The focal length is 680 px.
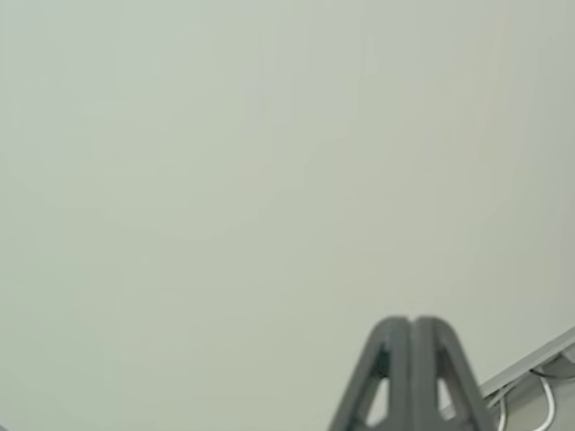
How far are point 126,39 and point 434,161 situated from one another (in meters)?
0.341

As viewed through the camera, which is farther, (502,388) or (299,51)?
(502,388)

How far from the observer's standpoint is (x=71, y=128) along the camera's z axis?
806 millimetres

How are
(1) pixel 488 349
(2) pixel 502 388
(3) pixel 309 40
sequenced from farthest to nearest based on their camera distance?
(2) pixel 502 388 > (1) pixel 488 349 > (3) pixel 309 40

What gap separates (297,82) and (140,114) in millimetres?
174

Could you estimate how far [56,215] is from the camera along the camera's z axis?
0.854 meters

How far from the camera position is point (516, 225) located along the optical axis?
761mm

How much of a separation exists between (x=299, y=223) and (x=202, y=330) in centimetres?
20.0

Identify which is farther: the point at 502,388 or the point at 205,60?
the point at 502,388

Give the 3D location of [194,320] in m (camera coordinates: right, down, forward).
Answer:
(-0.118, 0.134, 0.883)

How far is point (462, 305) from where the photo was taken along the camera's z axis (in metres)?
0.811

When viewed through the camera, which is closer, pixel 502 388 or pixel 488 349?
pixel 488 349

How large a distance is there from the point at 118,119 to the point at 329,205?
0.796ft

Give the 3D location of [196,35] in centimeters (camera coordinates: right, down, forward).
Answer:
(-9.1, -18.0, 74.4)

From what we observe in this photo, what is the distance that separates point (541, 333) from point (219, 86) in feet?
1.568

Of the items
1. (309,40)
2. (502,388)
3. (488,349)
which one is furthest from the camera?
(502,388)

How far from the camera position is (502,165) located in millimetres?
739

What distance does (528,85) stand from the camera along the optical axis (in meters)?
0.702

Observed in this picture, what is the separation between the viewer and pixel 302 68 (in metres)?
0.737

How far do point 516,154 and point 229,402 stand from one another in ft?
1.644

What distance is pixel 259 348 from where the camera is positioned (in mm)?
883

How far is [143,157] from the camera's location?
0.806 m

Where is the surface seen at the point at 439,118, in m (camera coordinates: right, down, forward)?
(0.161, -0.105, 0.730)
